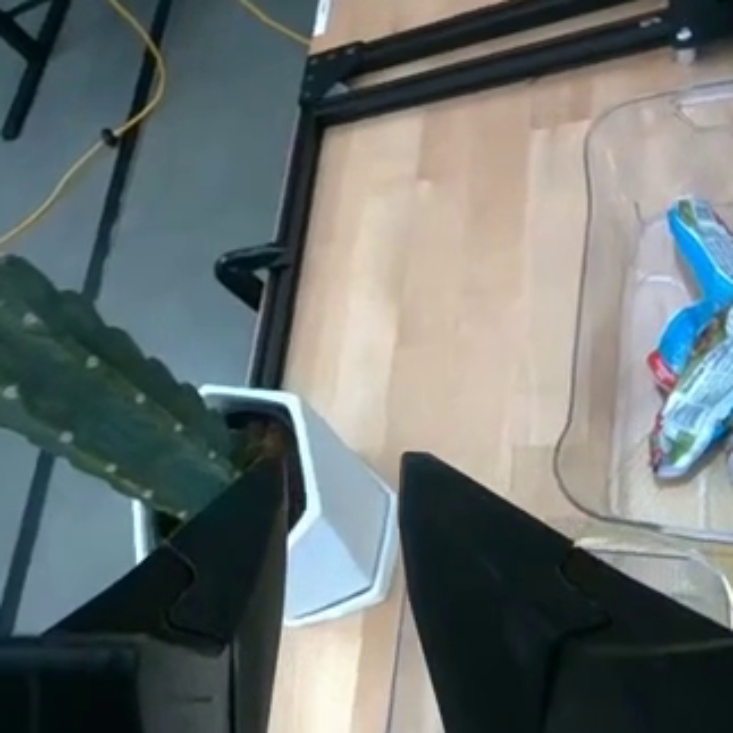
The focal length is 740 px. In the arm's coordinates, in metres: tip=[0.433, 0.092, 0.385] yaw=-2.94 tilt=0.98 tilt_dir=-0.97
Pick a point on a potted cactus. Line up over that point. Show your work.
Potted cactus: at (57, 380)
Going straight down, the gripper lands at: (661, 703)
Offset right in the picture ≈ -0.167 m
Offset up in the picture ≈ 0.106 m
Picture right, in the arm's axes = (cos(yaw), sin(yaw)) = (cos(-2.94), sin(-2.94)) = (-0.980, -0.200)
Picture up, in the arm's axes = (-sin(yaw), cos(yaw)) = (0.200, -0.980)
Move = offset right × picture right + offset up × picture up = -0.167 × (-0.980, -0.200) + 0.106 × (0.200, -0.980) = (0.185, -0.070) m
New position = tip + move = (0.433, 0.092) + (0.185, -0.070) = (0.618, 0.022) m
Length of the move = √(0.185² + (-0.070)²) = 0.198 m
Lined up before the move (within 0.02 m)? 0.198 ≥ 0.02, so no
